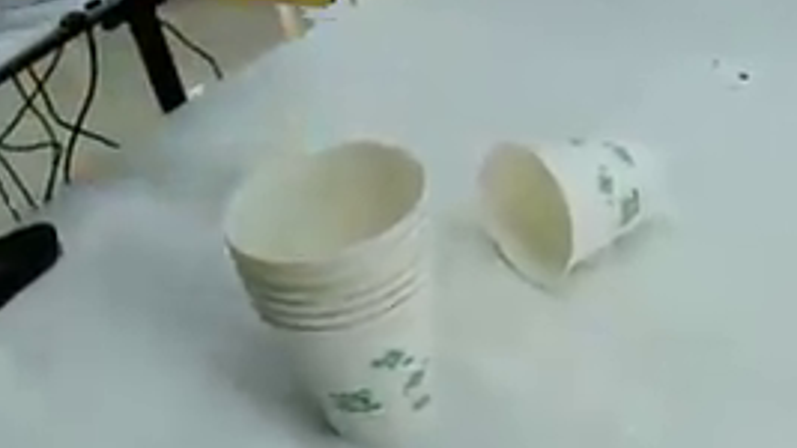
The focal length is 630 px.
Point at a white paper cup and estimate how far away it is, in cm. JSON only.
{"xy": [559, 198], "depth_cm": 29.6}
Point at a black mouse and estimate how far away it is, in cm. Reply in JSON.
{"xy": [4, 270], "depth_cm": 40.7}
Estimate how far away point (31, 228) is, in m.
0.445
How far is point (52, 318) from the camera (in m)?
0.382
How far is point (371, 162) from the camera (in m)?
0.244
